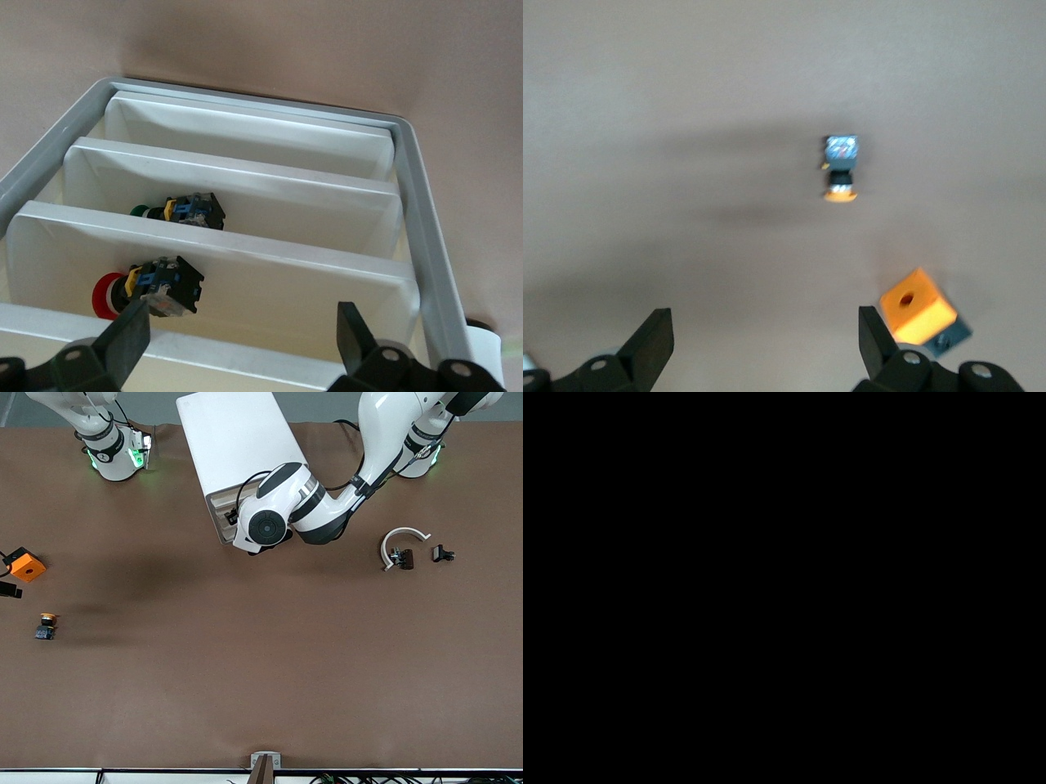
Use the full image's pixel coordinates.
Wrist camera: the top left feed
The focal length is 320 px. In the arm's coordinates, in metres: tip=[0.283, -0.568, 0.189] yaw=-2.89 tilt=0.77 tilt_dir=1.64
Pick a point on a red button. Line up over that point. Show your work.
Red button: at (152, 286)
Going straight down, the gripper lands at: (257, 254)
Error right in the image ≈ -0.071 m
Error up in the image ≈ -0.035 m
Image right, in the arm's axes = (cos(yaw), sin(yaw)) = (cos(-2.89), sin(-2.89)) = (-0.969, -0.249)
Image up, in the arm's axes = (-sin(yaw), cos(yaw)) = (0.249, -0.969)
Move = error right × image right + error up × image up = -0.071 × (-0.969, -0.249) + (-0.035) × (0.249, -0.969) = (0.060, 0.052) m
Target = tip + move = (0.283, -0.568) + (0.060, 0.052) = (0.343, -0.516) m
Distance to move = √(0.060² + 0.052²) = 0.079 m
Lined up before moving (within 0.02 m)? 0.079 ≥ 0.02, so no
